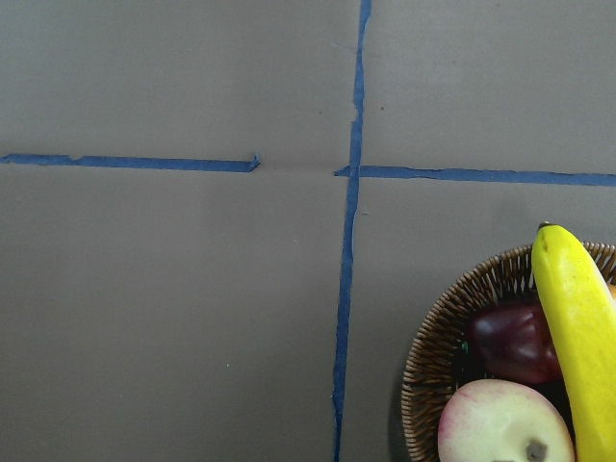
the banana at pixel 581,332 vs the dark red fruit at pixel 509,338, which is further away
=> the dark red fruit
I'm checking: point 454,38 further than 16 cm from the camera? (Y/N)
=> Y
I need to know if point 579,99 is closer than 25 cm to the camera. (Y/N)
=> N
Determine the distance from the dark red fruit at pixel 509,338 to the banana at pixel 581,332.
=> around 4.9 cm
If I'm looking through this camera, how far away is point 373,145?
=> around 39.0 cm
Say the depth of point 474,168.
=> around 37.7 cm
